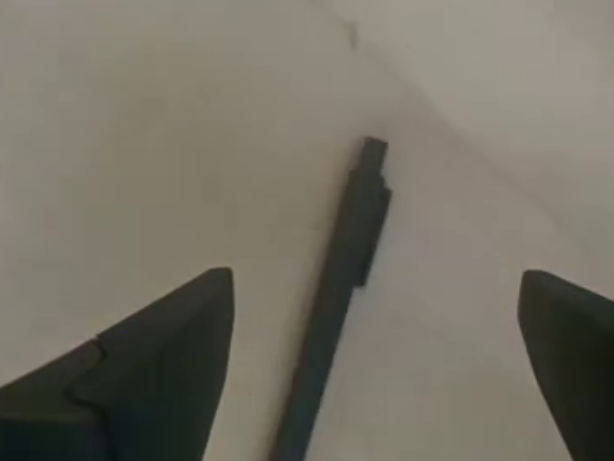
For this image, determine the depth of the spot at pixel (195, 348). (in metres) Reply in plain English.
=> 0.081 m.
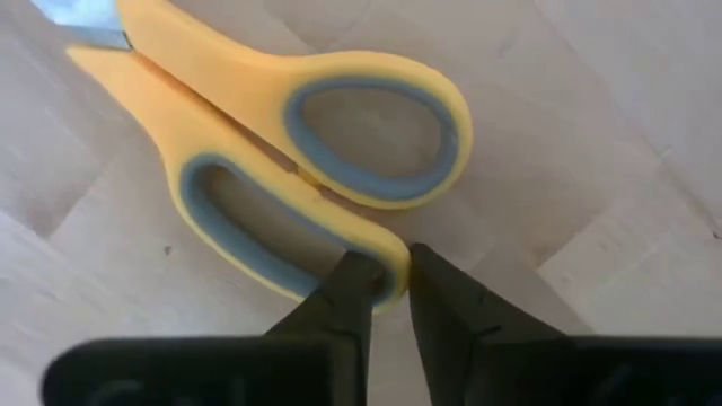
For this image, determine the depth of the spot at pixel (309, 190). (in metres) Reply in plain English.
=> 0.101 m.
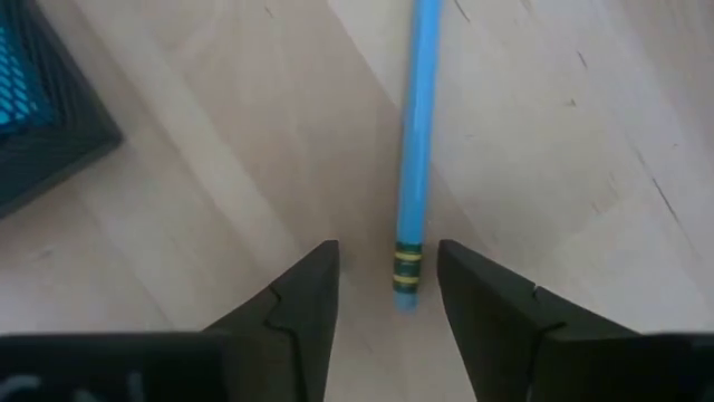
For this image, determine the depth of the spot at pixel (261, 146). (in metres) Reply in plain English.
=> 0.094 m.
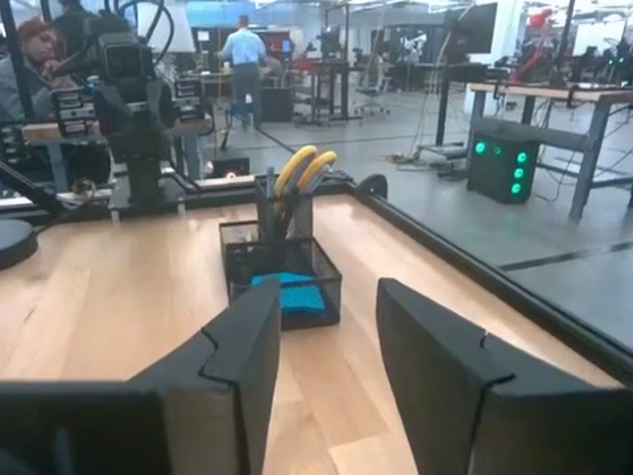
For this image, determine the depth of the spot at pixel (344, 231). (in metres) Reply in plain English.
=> 0.649 m.
